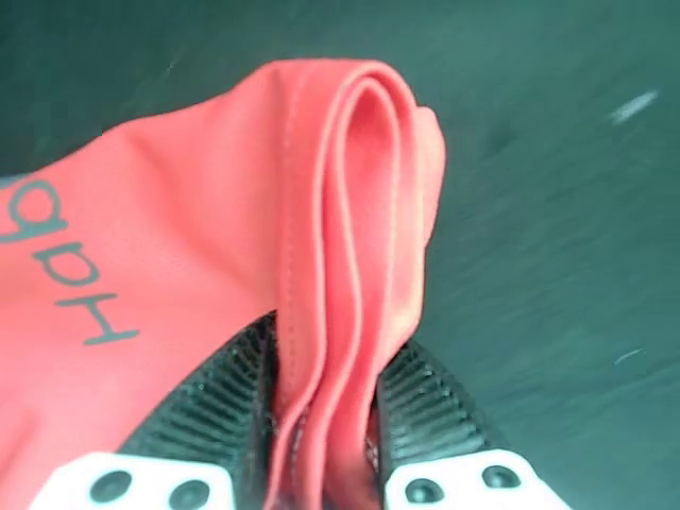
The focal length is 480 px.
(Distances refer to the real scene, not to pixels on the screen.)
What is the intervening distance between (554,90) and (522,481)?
128 millimetres

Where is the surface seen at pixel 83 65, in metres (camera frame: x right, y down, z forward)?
(-0.077, -0.056, 0.148)

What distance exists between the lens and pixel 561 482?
0.168m

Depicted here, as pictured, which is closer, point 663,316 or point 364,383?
point 364,383

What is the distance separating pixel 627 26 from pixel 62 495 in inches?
7.66

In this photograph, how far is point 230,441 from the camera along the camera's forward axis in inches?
3.35

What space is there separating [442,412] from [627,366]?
11.1cm

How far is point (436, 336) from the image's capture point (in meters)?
0.162

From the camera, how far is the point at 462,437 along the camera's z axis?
0.085m

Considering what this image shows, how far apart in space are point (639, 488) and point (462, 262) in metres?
0.104

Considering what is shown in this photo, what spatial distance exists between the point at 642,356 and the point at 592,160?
0.069 meters

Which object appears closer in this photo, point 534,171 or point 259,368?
point 259,368

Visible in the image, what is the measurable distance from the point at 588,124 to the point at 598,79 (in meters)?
0.015

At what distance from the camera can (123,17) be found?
0.486 ft

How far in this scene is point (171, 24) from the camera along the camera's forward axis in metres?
0.149

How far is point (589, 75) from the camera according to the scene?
159mm

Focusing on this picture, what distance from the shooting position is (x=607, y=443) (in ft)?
0.551

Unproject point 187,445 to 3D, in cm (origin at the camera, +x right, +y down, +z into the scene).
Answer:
(-2.5, 3.4, 8.3)

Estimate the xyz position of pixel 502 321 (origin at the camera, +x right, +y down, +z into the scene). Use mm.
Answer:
(56, 24, 163)

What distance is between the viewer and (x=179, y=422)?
3.43 inches

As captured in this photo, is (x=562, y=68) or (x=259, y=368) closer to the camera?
(x=259, y=368)
